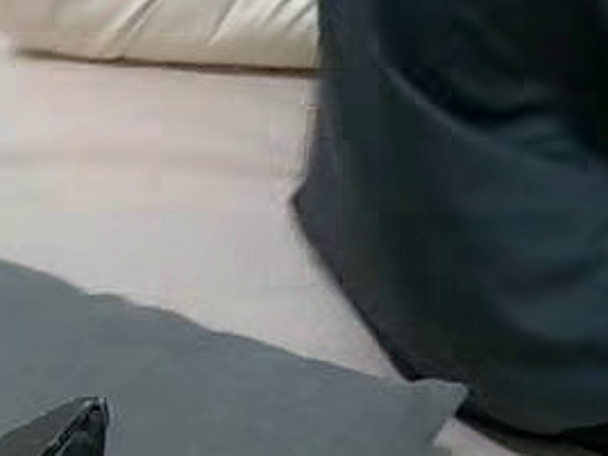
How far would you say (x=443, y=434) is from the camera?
54.6cm

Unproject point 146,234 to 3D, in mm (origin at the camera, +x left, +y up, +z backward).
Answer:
(116, -6, -676)

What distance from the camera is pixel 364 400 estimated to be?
0.443 metres

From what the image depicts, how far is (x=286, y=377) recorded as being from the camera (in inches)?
17.46

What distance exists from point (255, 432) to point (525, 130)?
182mm

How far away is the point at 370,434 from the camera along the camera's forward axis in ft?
1.429

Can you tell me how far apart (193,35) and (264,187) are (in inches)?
6.22

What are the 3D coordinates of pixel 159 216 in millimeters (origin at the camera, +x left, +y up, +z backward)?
(108, 7, -694)

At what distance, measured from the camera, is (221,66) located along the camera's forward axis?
83.8 cm

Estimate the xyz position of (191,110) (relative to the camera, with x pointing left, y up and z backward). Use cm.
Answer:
(9.6, 10.0, -80.2)

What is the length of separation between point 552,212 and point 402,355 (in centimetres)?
18.4

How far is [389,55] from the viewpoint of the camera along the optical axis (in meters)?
0.439

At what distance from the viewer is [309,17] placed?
78.6 cm

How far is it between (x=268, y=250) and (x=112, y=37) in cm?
25.8

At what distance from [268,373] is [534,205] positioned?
0.149m

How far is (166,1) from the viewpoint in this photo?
77.2 cm

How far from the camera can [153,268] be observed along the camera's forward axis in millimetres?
645
